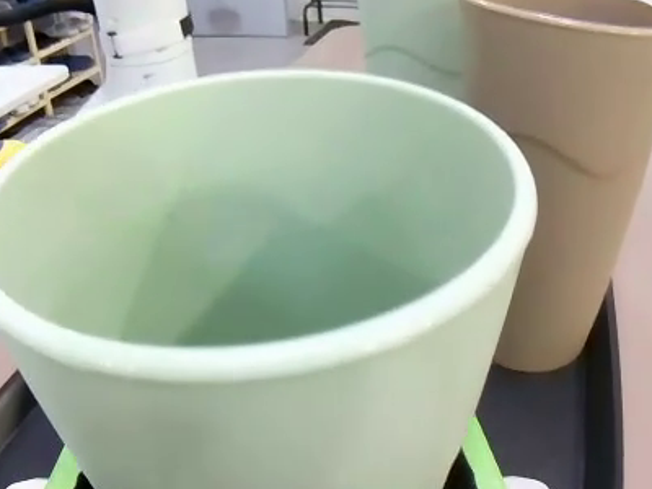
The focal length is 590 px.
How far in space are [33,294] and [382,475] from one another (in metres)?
0.064

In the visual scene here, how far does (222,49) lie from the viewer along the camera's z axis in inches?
148.35

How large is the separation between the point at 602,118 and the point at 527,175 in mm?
119

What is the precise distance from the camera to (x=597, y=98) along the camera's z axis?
0.172 metres

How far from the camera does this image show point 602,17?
0.720 ft

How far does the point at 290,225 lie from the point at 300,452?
8.1 centimetres

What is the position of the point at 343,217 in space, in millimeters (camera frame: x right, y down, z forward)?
(4, -6, 131)

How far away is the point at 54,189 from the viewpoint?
101 millimetres

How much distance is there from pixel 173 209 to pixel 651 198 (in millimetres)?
373

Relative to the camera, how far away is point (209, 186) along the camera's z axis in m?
0.129

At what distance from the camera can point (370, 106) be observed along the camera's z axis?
0.379 feet

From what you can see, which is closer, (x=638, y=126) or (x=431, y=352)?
(x=431, y=352)

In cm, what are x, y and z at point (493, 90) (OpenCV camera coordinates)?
(5.8, -5.3, 19.3)

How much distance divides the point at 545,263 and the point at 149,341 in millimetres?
154

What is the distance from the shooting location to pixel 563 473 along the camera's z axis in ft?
0.691

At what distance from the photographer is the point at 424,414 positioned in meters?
0.066

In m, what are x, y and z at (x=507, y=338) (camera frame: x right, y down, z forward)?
(0.081, 0.041, 0.250)

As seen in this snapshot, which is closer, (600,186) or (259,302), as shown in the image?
(259,302)

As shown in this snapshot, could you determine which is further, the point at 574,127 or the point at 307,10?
the point at 307,10

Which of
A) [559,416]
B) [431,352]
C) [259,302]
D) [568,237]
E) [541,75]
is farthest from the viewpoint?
[559,416]

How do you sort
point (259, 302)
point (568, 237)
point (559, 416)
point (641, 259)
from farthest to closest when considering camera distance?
point (641, 259) → point (559, 416) → point (568, 237) → point (259, 302)

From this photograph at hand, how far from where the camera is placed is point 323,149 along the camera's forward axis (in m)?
0.125
